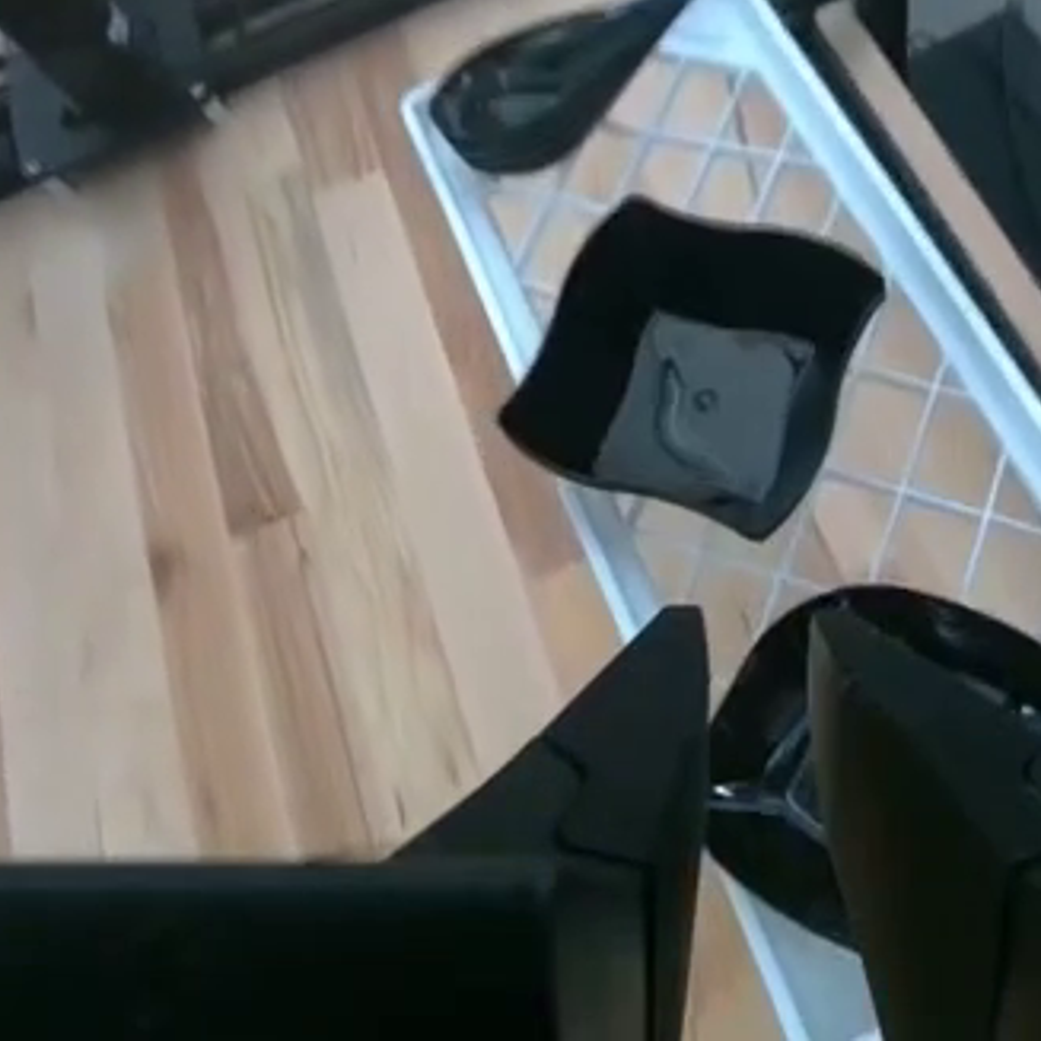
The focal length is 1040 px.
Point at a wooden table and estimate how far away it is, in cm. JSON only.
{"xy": [87, 596], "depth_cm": 52.8}
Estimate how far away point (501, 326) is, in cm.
35.9
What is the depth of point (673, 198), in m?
0.387
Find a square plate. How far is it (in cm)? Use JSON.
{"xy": [692, 377], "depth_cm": 32.3}
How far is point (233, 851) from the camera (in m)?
0.461
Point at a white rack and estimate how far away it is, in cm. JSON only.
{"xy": [978, 501], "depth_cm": 30.8}
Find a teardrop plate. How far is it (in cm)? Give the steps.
Pixel: (549, 81)
Opposite edges: (446, 142), (663, 34)
Span in the image = √((663 − 446)² + (142 − 34)²) = 242 px
Real span ≈ 8.6 cm
Distance from the camera = focal length × real span / span in the image = 1040 × 8.6 / 242 = 37.0 cm
